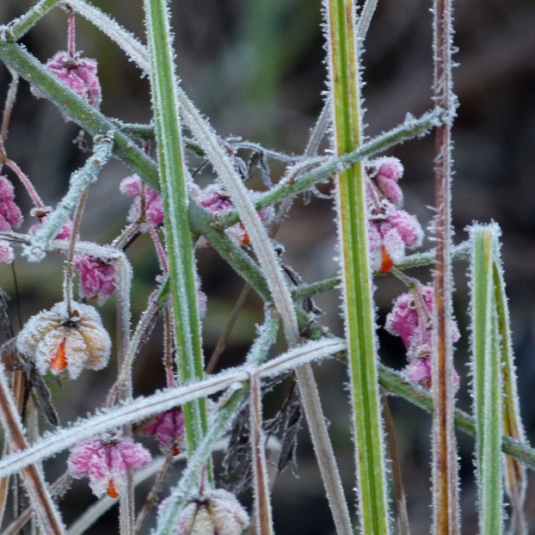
Set the gripper width for the pink seed pod at pixel (107, 463): how wide is it, in meters? Digits only. 0.013
